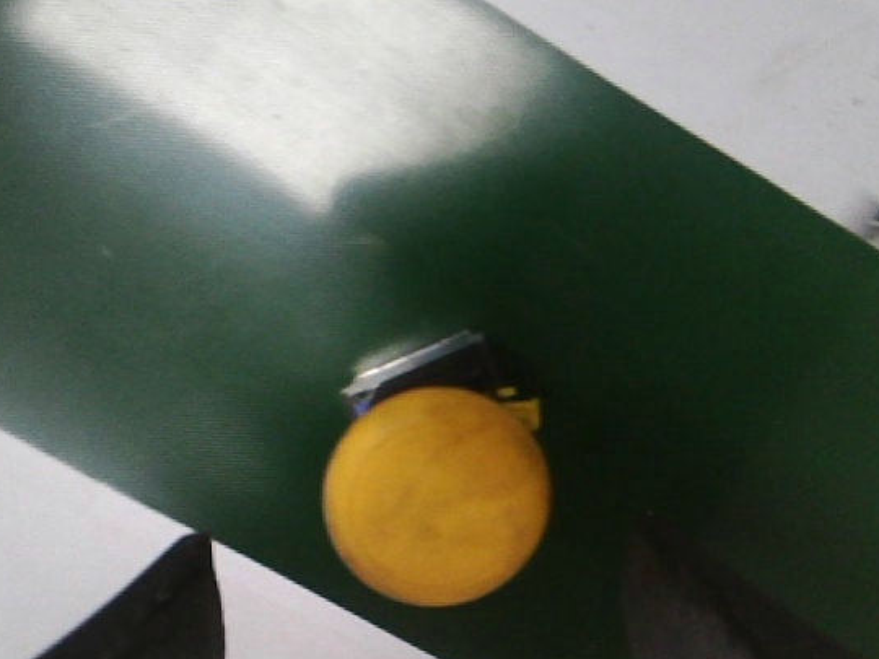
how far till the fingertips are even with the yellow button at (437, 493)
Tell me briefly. Around 3.5 cm forward.
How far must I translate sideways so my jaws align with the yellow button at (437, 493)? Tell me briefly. 0.1 cm right, more or less.
